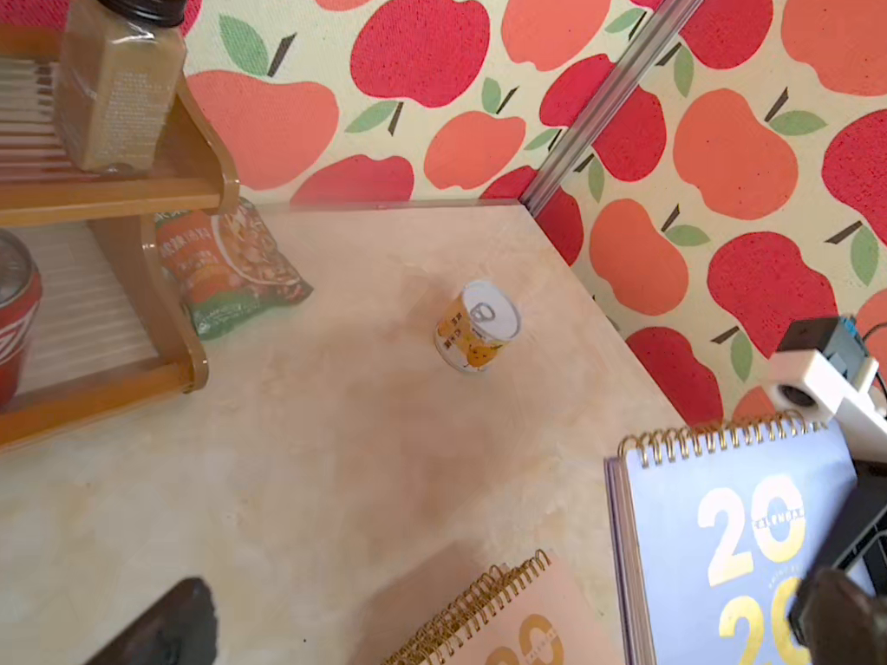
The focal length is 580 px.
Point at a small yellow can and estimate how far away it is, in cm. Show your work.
Position in the image: (478, 324)
Endpoints: (445, 359), (505, 295)
Apparent span = sqrt((505 - 445)**2 + (359 - 295)**2) = 88 px
Actual span ~ 9.1 cm
Depth = focal length * actual span / apparent span = 580 * 9.1 / 88 = 60.0 cm
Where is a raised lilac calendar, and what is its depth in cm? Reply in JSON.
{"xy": [725, 601], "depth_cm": 25.2}
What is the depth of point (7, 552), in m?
0.323
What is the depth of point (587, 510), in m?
0.598
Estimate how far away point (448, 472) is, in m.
0.528
